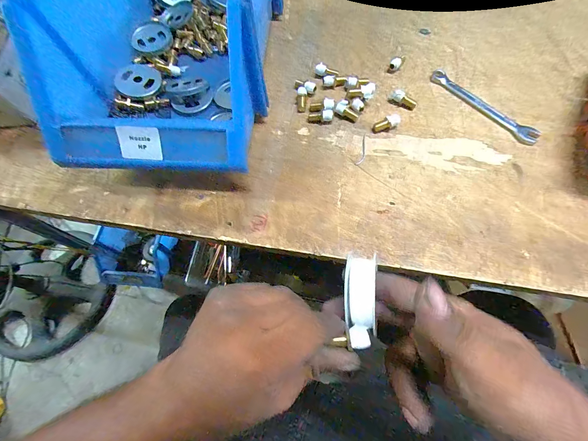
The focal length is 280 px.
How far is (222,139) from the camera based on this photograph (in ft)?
0.943

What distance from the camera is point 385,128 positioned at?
30.7 cm

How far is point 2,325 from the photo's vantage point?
1.010 meters

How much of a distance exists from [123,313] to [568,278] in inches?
49.54

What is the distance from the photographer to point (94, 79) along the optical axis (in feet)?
0.976

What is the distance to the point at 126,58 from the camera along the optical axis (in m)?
0.343

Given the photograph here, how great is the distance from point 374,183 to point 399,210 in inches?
1.47

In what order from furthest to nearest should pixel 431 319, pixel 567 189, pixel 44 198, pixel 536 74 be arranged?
1. pixel 536 74
2. pixel 44 198
3. pixel 567 189
4. pixel 431 319

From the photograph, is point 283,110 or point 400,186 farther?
point 283,110

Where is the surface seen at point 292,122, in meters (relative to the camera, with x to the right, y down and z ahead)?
(-0.001, -0.114, 0.325)

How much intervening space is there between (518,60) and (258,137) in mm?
342

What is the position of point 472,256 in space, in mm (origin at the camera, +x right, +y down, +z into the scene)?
(157, 32, 245)

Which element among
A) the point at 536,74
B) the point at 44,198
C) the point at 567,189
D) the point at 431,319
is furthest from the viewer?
the point at 536,74

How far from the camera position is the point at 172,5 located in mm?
377

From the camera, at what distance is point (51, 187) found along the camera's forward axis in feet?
0.985

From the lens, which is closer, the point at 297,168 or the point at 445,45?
the point at 297,168

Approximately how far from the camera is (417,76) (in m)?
0.347

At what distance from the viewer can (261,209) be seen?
275mm

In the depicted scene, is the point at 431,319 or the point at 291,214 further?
the point at 291,214

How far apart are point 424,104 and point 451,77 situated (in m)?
0.060

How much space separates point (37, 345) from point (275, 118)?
1.318 m

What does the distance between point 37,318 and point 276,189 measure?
126.5 cm

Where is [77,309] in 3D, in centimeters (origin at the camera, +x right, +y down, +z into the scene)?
(-79.9, 32.9, 103.1)
